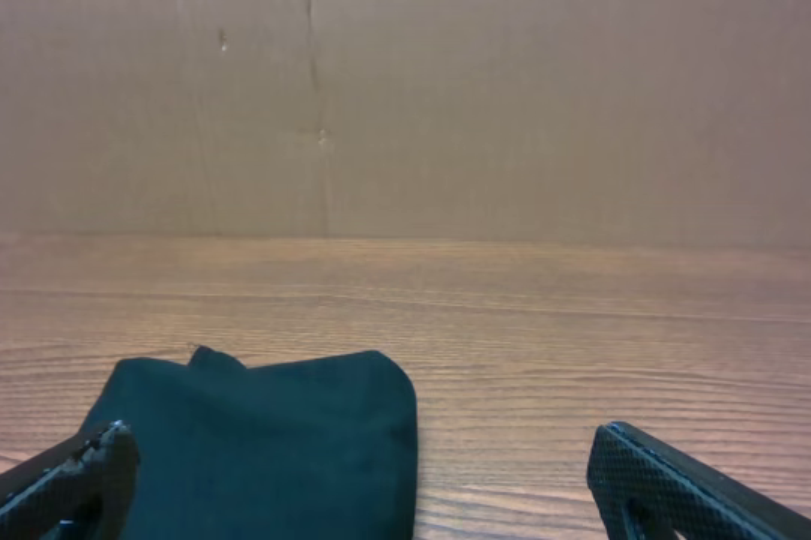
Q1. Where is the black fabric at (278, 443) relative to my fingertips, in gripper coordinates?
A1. 45 mm to the left; 121 mm down; 124 mm forward

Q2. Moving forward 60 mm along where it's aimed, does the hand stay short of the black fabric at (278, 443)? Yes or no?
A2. Yes

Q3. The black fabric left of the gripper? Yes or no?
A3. Yes

